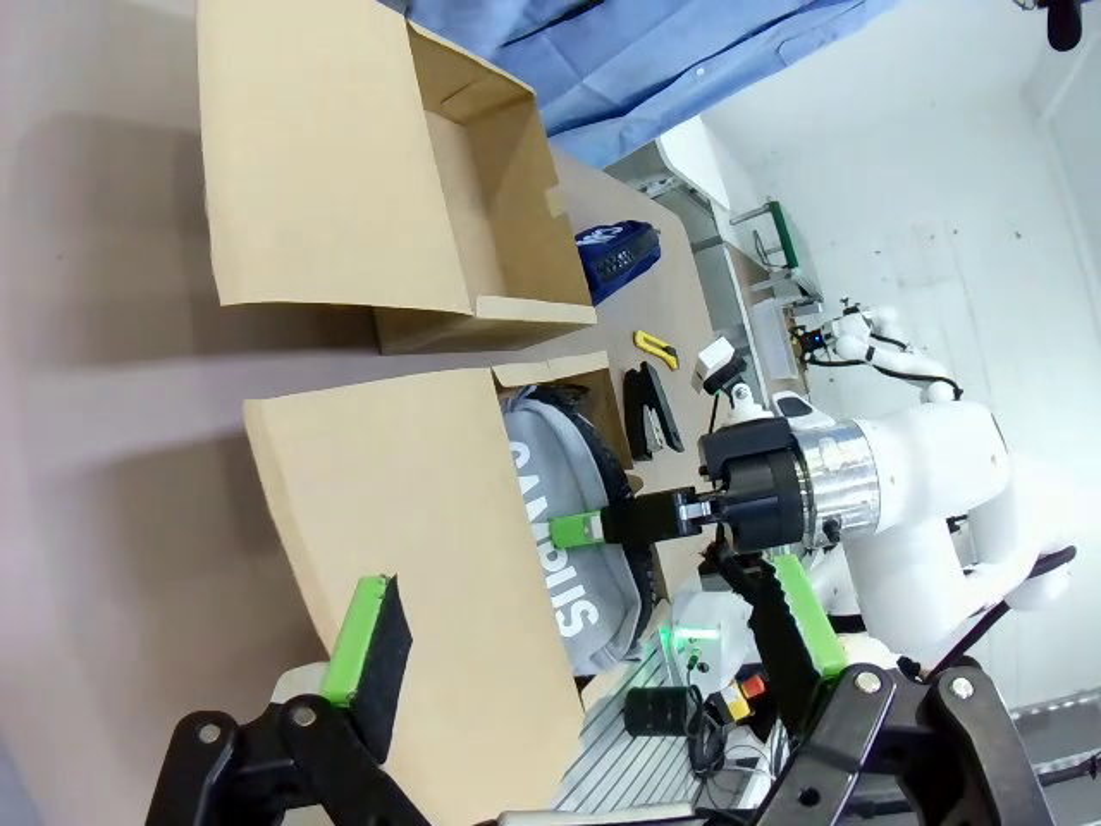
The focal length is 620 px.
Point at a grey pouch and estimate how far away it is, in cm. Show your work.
Location: (590, 580)
Edges: (530, 398), (616, 662)
Span in pixels = sqrt((616 - 530)^2 + (662 - 398)^2) = 278 px
Actual span ≈ 20.6 cm
Distance from the camera = focal length * actual span / span in pixels = 620 * 20.6 / 278 = 45.9 cm
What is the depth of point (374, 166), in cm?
32.4
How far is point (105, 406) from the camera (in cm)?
25.6
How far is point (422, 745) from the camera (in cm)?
23.2
